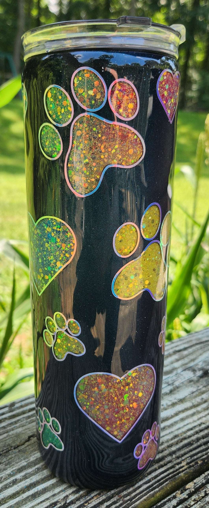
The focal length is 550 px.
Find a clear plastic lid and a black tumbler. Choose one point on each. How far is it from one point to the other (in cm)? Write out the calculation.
Clear plastic lid: at (104, 35), depth ≈ 24.2 cm
Black tumbler: at (100, 241), depth ≈ 25.8 cm
Gap across the image ≈ 8.9 cm
Depth gap = 25.8 - 24.2 = 1.6 cm
Straight-line distance = √(gap across the image² + depth gap²) = √(8.9² + 1.6²) = 9.0 cm
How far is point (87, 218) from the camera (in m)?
0.257
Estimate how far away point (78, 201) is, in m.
0.256
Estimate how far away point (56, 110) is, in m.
0.251
